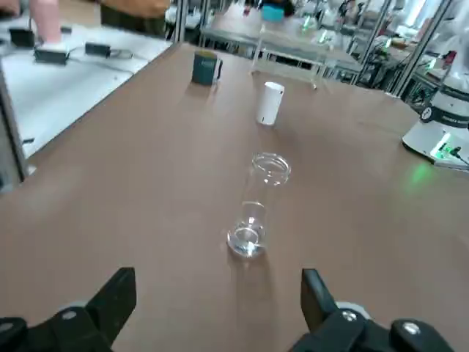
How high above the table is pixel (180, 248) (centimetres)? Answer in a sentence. Pixel (180, 248) is 0.0 cm above the table.
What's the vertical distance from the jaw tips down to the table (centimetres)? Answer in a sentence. The tool tip's height over the table is 20.9 cm.
